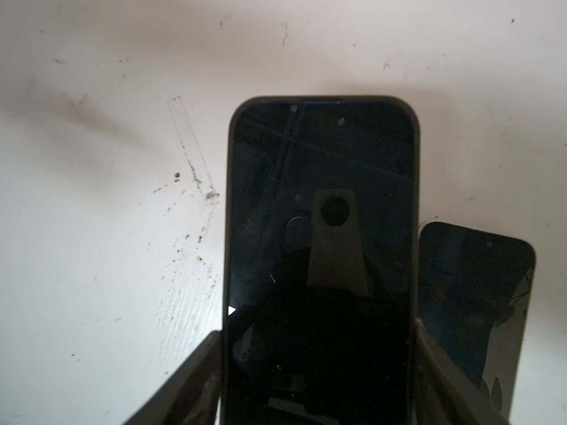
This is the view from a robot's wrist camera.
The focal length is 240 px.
The straight-line distance between the phone seen at 321,240 and the spot at 135,14 is 0.25 metres.
In this image, the depth of the phone seen at 321,240 is roughly 0.09 metres.
Of the spot at 478,214 and the spot at 284,303, the camera is farther from the spot at 478,214.
The spot at 158,71 sits 0.21 metres from the camera.
Of the spot at 372,31 and the spot at 101,234, the one with the larger depth is the spot at 101,234.
